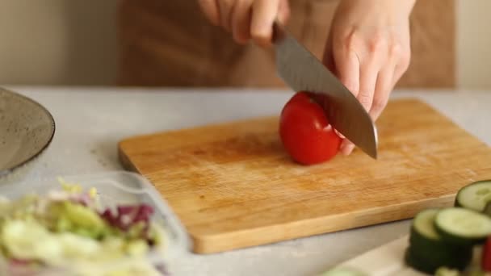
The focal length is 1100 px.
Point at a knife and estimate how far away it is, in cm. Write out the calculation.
Pixel: (324, 90)
Edges: (274, 24), (375, 158)
Size in the image = √((375 − 274)² + (158 − 24)²) = 168 px
Physical size ≈ 16.5 cm
Distance from the camera = focal length × physical size / size in the image = 1100 × 16.5 / 168 = 108.0 cm
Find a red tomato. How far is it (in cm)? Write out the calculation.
Pixel: (307, 131)
Edges: (291, 98), (322, 161)
Size in the image = √((322 − 291)² + (161 − 98)²) = 70 px
Physical size ≈ 7.0 cm
Distance from the camera = focal length × physical size / size in the image = 1100 × 7.0 / 70 = 110.0 cm
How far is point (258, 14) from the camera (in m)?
1.107
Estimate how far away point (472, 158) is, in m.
1.126
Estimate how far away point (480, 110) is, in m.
1.328
